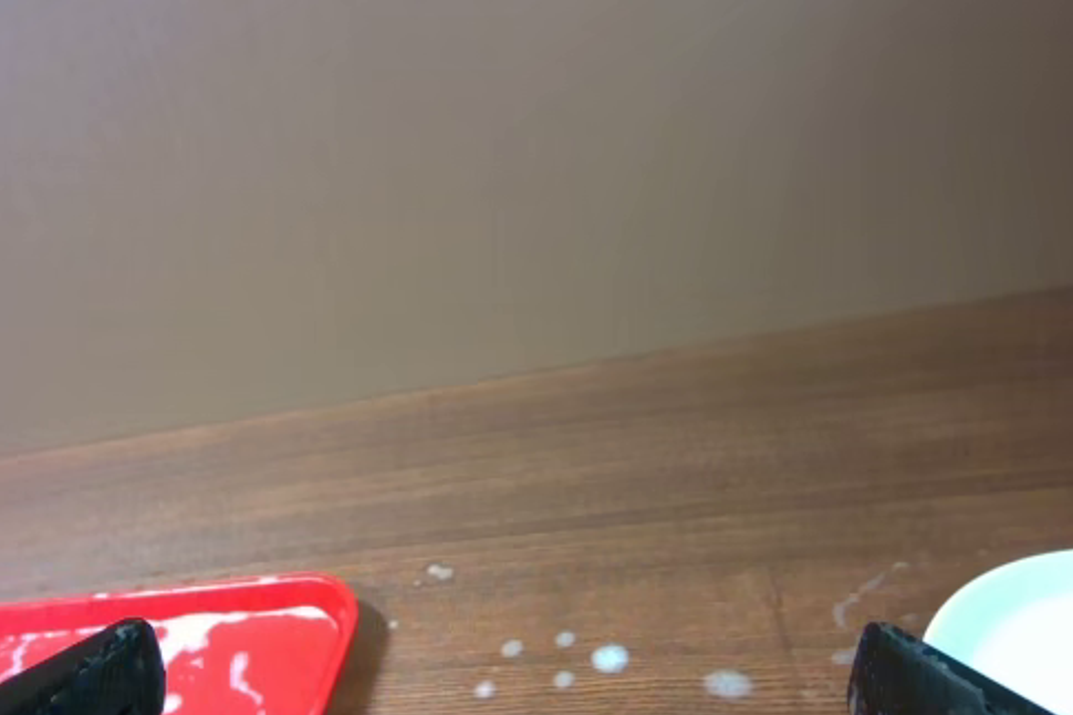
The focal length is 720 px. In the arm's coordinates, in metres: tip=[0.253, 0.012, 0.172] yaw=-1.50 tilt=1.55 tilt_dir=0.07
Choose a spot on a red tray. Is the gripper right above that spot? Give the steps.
Red tray: at (255, 634)
Where the gripper would land: below the image
Offset right in the image ~ -0.183 m
Offset up in the image ~ 0.231 m
Image right, in the arm's axes = (cos(yaw), sin(yaw)) = (cos(-1.50), sin(-1.50)) = (0.071, -0.997)
Image up, in the arm's axes = (-sin(yaw), cos(yaw)) = (0.997, 0.071)
Move = offset right * image right + offset up * image up = -0.183 * (0.071, -0.997) + 0.231 * (0.997, 0.071) = (0.217, 0.199) m
Goal = tip + move = (0.253, 0.012) + (0.217, 0.199) = (0.470, 0.211) m
Length of the move = sqrt(0.217**2 + 0.199**2) = 0.294 m
Lined up (within 0.02 m)? 0.294 >= 0.02, so no
